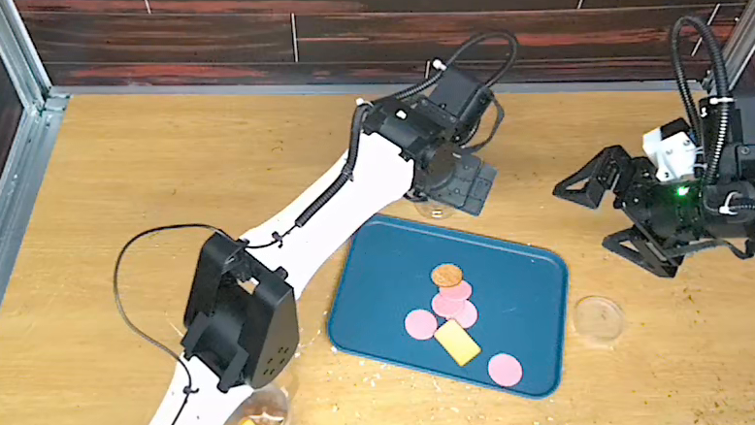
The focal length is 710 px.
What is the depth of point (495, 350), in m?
0.927
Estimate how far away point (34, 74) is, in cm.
120.2
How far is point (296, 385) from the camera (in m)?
0.897
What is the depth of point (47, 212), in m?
1.075
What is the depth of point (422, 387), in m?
0.899
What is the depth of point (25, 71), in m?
1.201
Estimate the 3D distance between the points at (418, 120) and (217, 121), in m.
0.560
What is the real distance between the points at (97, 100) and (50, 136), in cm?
9.6
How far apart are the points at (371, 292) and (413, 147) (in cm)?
34.8
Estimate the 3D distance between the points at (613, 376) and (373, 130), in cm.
49.3
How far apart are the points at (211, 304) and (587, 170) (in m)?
0.401
